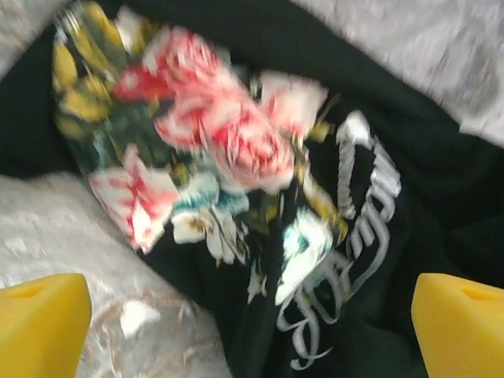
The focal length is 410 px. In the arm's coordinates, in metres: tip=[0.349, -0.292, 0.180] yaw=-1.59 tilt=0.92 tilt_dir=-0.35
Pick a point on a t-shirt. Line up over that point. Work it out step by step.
T-shirt: at (282, 179)
Where the gripper would land: (140, 309)
Gap right in the image ≈ 0.050 m
Gap up in the image ≈ 0.060 m
Image right, in the arm's axes = (cos(yaw), sin(yaw)) = (cos(-1.59), sin(-1.59)) = (-0.019, -1.000)
Image up, in the arm's axes = (-sin(yaw), cos(yaw)) = (1.000, -0.019)
Move = gap right × image right + gap up × image up = 0.050 × (-0.019, -1.000) + 0.060 × (1.000, -0.019) = (0.059, -0.051) m
New position = tip + move = (0.349, -0.292) + (0.059, -0.051) = (0.408, -0.343) m
Length of the move = √(0.059² + (-0.051)²) = 0.078 m
Lined up before moving (within 0.02 m)? 0.078 ≥ 0.02, so no
